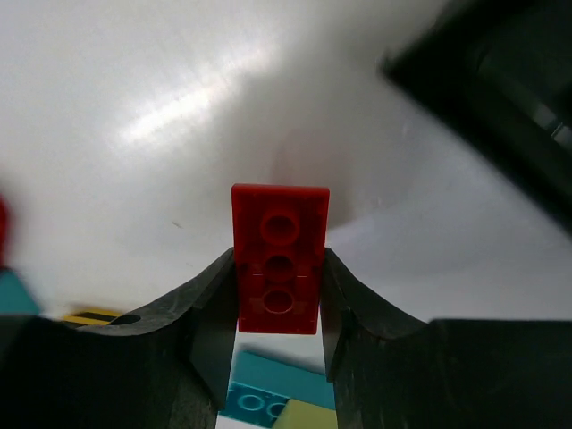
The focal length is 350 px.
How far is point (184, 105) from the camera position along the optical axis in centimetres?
13.8

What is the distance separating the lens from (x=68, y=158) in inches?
5.88

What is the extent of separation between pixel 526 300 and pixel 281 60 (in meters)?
0.17

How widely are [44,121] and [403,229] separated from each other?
16.0 centimetres

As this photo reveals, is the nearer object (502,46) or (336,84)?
(502,46)

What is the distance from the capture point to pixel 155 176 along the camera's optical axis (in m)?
0.15

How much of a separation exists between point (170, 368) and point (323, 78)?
109 millimetres

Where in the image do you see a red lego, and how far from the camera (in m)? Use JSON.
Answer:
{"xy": [280, 260], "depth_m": 0.126}

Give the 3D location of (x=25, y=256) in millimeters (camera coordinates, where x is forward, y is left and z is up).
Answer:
(174, 134, -22)

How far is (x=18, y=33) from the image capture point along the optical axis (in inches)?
5.04

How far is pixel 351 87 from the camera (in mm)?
132

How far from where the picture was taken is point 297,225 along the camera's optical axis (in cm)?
11.5

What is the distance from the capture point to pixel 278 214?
0.11m

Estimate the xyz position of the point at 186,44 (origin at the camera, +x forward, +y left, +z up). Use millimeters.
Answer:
(128, 39, 61)

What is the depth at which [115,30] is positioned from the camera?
126mm

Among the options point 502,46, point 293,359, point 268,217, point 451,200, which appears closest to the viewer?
point 502,46

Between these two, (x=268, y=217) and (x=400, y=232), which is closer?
(x=268, y=217)

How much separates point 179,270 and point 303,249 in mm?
80
